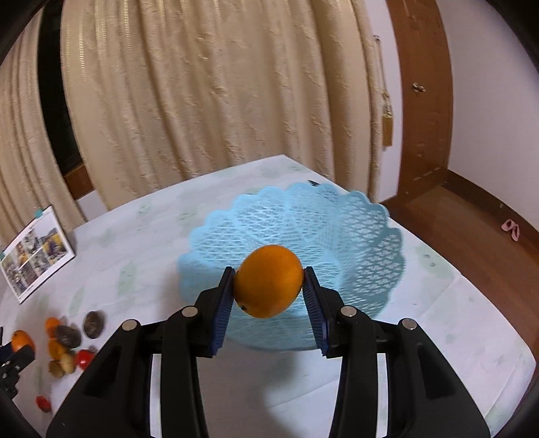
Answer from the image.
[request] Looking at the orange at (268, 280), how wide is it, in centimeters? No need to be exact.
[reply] approx. 3 centimeters
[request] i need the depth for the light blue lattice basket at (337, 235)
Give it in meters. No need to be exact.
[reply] approx. 0.24 meters
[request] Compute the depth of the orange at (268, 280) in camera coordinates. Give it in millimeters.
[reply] approx. 102 millimeters
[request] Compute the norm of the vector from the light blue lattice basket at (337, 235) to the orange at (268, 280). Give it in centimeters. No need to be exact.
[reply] approx. 16 centimeters
